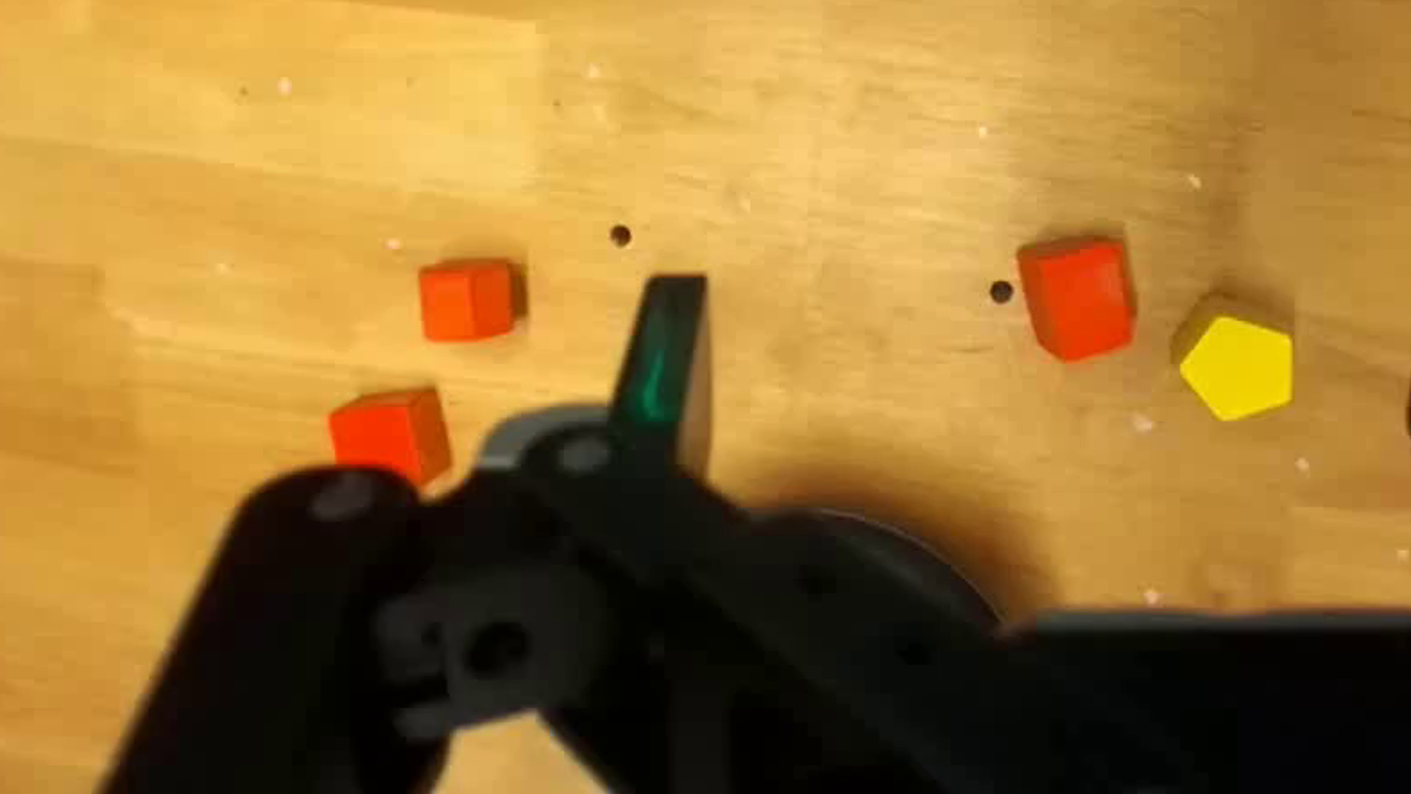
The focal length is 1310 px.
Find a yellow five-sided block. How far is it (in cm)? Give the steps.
Position in the image: (1238, 352)
Endpoints: (1179, 367), (1291, 367)
Size in pixels = 1291 - 1179 = 112 px
Actual size ≈ 4.0 cm
Distance from the camera = focal length * actual size / size in pixels = 1310 * 4.0 / 112 = 46.8 cm
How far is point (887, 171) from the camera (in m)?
0.53
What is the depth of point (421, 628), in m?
0.11
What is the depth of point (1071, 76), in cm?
50.7
